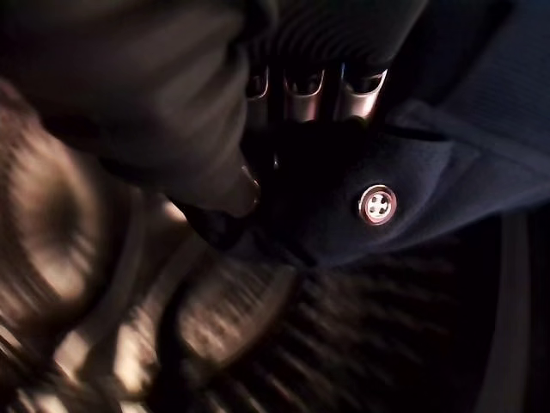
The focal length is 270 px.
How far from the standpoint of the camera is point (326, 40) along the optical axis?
6.5 cm

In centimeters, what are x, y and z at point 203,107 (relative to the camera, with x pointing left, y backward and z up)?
(1.4, -6.4, 2.6)

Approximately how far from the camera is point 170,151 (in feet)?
0.221

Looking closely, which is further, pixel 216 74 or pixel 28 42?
pixel 216 74

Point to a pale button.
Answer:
(376,204)

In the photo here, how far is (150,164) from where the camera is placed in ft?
0.231

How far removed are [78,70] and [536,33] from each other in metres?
0.112

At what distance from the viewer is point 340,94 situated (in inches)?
3.21

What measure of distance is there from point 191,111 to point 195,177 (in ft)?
0.068

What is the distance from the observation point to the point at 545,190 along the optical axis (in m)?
0.080

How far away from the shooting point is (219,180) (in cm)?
8.6

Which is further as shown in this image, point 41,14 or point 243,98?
point 243,98

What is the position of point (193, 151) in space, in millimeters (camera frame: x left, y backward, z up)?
(18, -71, 18)

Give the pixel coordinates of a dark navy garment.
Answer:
[447, 163]

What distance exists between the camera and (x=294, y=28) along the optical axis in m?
0.064

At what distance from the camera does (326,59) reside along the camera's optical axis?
0.072 metres

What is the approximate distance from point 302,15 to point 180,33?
0.094 feet

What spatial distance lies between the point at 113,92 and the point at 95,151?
22mm
